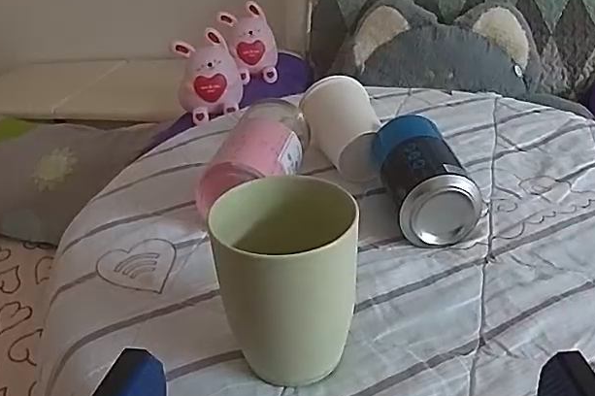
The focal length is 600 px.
Q1. Which word wrongly describes where the blue-and-silver can at pixel 427,186 is relative to the pale green cup at pixel 283,280, right or left?
A1. Left

Q2. Pushing a blind up over this picture from the bottom, which disappears first: the pale green cup at pixel 283,280 or the pink jar at pixel 254,157?
A2. The pale green cup

Q3. When a scanner sweeps this picture from top to bottom, does it reach the pale green cup at pixel 283,280 later than the blue-and-silver can at pixel 427,186?
A3. Yes

Q4. If one sentence says the cat cushion at pixel 437,41 is not left of centre and another says the cat cushion at pixel 437,41 is not right of centre, which sentence is correct, the first or the second?
A4. The first

Q5. For an observer way out past the pink jar at pixel 254,157 and the pale green cup at pixel 283,280, facing the camera, which would be the foreground object, the pale green cup at pixel 283,280 or the pink jar at pixel 254,157?
A5. The pink jar

Q6. To tow the cat cushion at pixel 437,41 closer to the centre of the photo, which side of it should the rope be tied to, right or left?
A6. Left

